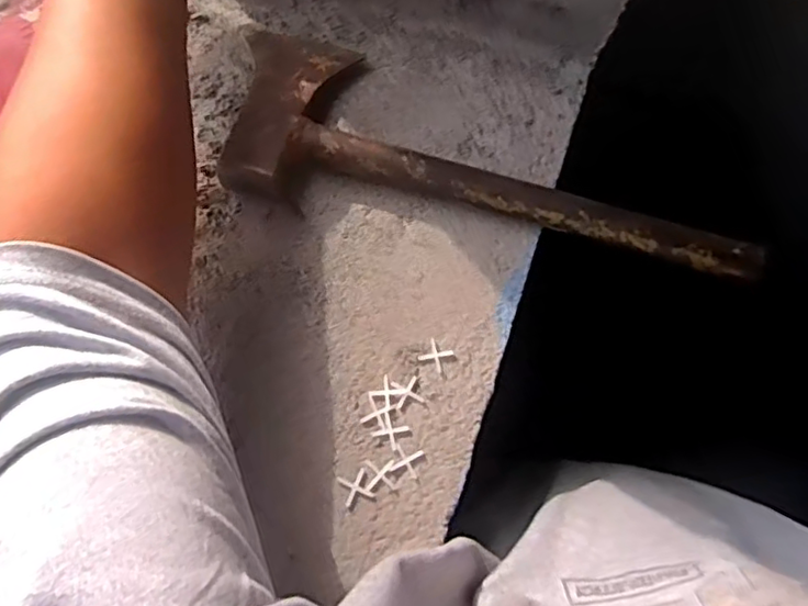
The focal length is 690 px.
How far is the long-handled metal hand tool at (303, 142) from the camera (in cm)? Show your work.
Edge pixels: (230, 127), (765, 257)
Physical span parallel to the image plane ≈ 37.1 cm
Span in pixels = sqrt((765 - 230)^2 + (257 - 127)^2) = 551 px
Distance from the camera = focal length * physical span / span in pixels = 690 * 37.1 / 551 = 46.5 cm
